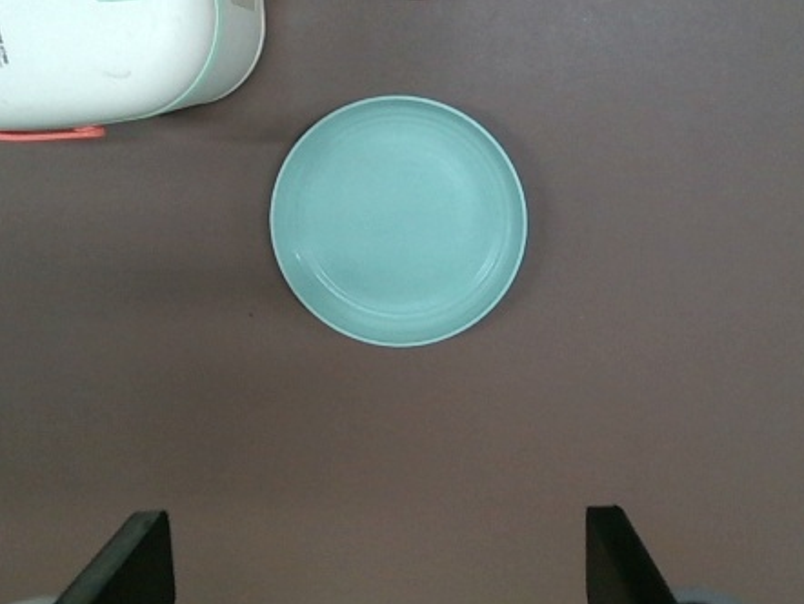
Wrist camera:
Prompt: Quick one: is the green plate under 0.08 m wide?
A. Yes
B. No
Response: B.

